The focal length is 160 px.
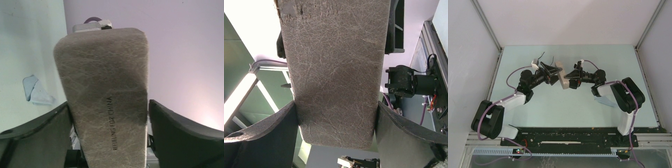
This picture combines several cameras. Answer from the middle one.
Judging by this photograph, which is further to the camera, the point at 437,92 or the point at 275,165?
the point at 437,92

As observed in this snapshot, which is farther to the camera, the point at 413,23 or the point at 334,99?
the point at 413,23

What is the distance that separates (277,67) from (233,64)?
0.955 meters

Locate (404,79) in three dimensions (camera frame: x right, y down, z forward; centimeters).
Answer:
(19.8, -1.3, 46.3)

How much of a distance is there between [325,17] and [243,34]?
41.46 inches

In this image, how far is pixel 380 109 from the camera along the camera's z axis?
0.386 ft

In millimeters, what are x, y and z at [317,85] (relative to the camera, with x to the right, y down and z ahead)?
(-13, 1, 115)

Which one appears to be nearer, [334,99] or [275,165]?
[275,165]

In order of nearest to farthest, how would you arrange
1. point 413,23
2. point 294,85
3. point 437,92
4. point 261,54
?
point 294,85, point 437,92, point 413,23, point 261,54

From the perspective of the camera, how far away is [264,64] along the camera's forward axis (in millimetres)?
1122

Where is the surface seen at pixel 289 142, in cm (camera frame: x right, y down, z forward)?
(-3.1, 3.9, 10.9)

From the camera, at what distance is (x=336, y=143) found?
0.452ft

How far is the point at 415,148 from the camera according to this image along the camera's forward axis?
6.6cm

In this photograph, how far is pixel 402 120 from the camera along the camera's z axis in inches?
3.66

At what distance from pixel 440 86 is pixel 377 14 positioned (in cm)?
45.5

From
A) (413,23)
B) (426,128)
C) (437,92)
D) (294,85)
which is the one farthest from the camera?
(413,23)

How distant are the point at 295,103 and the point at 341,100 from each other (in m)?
0.036

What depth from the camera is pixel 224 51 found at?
160.9 cm

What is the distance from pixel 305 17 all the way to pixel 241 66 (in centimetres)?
191.7

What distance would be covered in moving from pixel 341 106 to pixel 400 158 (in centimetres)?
5.3

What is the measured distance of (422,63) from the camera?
64.1 cm

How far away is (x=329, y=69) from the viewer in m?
0.108

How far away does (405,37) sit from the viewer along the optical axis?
2.371 ft
